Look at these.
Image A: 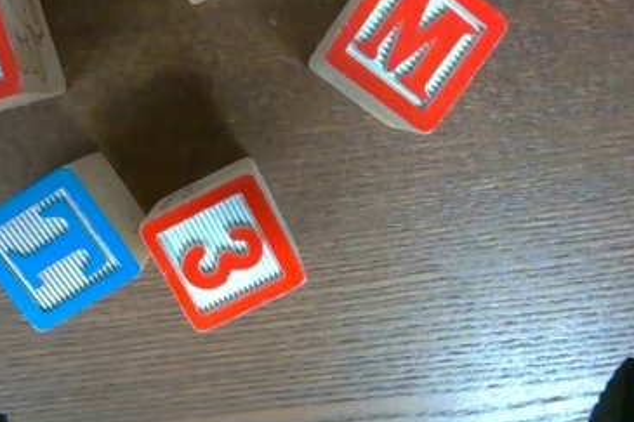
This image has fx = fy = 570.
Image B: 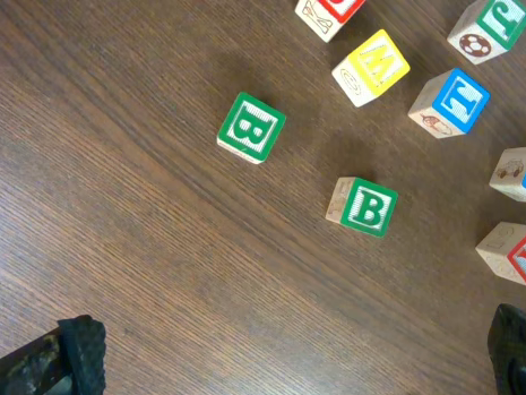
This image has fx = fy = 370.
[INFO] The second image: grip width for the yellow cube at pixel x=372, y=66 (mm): 41
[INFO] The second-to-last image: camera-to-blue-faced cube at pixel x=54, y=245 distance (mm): 129
